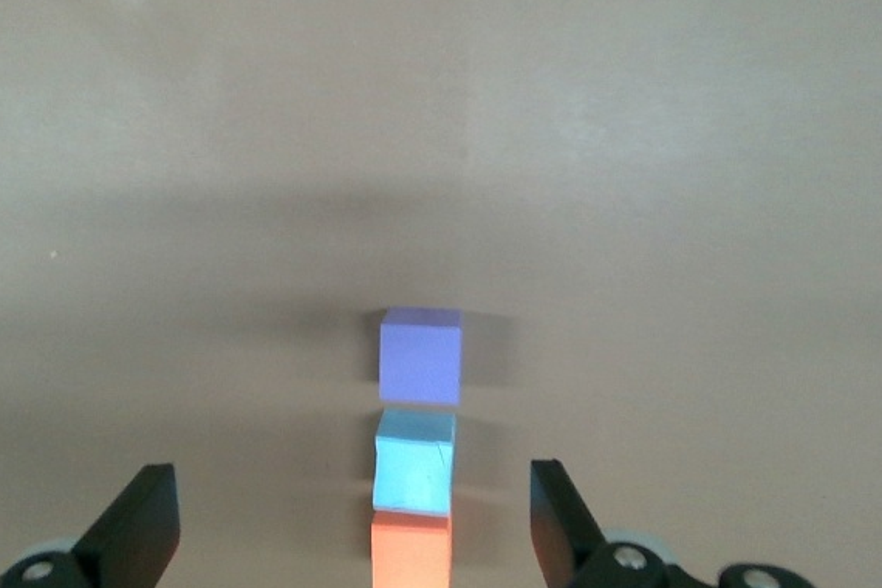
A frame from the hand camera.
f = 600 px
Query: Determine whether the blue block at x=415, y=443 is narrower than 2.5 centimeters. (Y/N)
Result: N
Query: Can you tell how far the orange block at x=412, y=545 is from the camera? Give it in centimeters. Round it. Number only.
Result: 48
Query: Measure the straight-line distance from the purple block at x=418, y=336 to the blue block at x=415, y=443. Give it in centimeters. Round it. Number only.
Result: 9
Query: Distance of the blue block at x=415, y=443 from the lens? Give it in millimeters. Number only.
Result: 465
